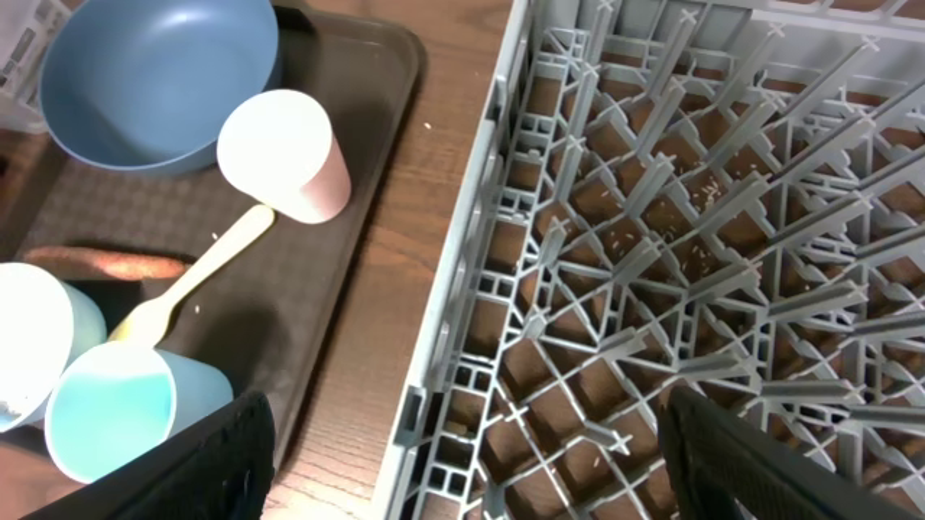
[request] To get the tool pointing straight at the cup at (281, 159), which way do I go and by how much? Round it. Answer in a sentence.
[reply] Relative to where the gripper currently aims, the cup at (281, 159) lies 12 centimetres left and 0 centimetres up.
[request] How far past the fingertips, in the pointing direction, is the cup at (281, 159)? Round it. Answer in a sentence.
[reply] The forward offset of the cup at (281, 159) from the gripper's fingertips along the gripper's pointing direction is 23 centimetres.
